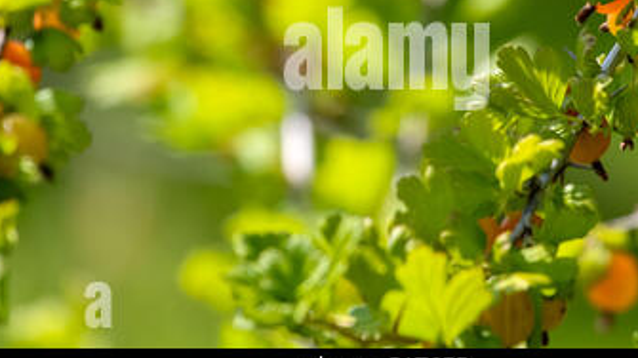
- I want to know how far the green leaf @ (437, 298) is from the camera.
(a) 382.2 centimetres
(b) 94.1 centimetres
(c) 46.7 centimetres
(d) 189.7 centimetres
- c
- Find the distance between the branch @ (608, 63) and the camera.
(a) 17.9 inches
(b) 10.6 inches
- a
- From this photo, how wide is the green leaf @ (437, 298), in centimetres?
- 2.8 centimetres.
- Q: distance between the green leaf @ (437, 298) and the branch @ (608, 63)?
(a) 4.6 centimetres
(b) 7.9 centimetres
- b
